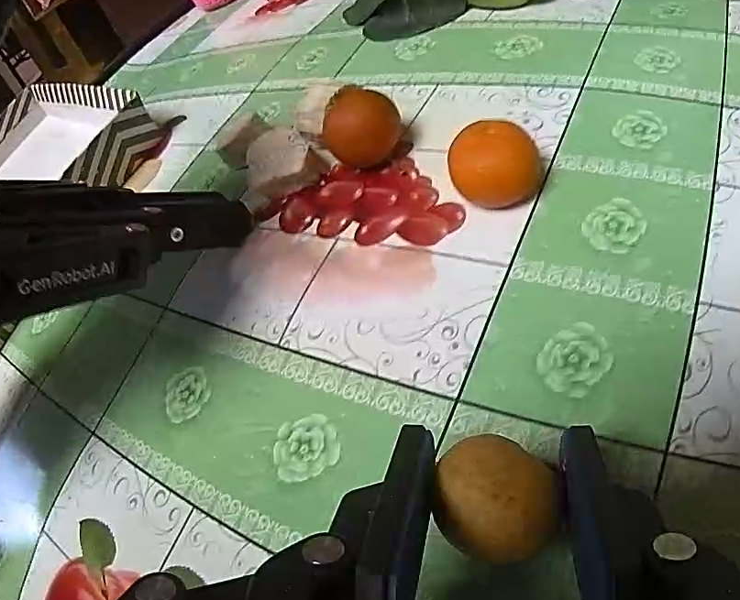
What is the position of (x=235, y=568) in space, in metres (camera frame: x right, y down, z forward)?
(-0.043, 0.077, 0.149)

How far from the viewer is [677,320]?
0.140 meters

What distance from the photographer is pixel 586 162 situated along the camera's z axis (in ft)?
0.607

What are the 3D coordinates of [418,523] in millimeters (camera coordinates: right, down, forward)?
(7, 40, 94)

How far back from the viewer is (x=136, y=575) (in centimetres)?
15.8

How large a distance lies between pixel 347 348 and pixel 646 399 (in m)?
0.091

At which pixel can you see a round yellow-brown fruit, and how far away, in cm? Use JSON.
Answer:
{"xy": [492, 501], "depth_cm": 9.8}

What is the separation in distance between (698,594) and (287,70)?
1.074 feet

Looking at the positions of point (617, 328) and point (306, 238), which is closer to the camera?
point (617, 328)

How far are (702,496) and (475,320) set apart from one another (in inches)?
3.26

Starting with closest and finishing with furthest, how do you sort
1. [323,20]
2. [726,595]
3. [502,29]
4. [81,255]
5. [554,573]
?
[726,595]
[554,573]
[81,255]
[502,29]
[323,20]

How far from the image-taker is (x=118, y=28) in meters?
1.543

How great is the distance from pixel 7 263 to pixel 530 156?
0.158 metres

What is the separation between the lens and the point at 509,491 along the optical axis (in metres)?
0.099

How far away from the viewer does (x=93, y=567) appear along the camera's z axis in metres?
0.166

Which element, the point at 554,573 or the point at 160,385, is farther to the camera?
the point at 160,385

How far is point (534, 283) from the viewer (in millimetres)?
165

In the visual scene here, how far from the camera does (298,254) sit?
8.40 inches
